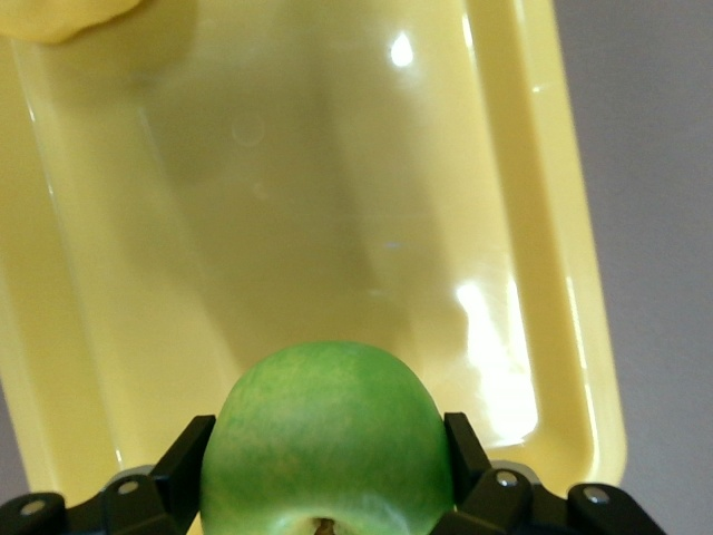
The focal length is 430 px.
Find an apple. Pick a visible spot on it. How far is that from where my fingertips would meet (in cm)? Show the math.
Where the fingertips would meet: pixel (330, 426), depth ≈ 16.4 cm
Apple: pixel (328, 445), depth ≈ 11.5 cm
Forward = object depth − fingertip depth = 11.5 − 16.4 = -4.9 cm
Right of the fingertips ≈ 0.2 cm
Down from the fingertips ≈ -1.3 cm
Straight-line distance = √(forward² + right² + down²) = √((-4.9)² + 0.2² + (-1.3)²) = 5.1 cm
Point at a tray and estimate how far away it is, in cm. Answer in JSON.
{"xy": [241, 181], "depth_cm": 20.0}
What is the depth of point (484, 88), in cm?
18.4
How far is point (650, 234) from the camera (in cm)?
18.4
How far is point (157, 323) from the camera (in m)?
0.212
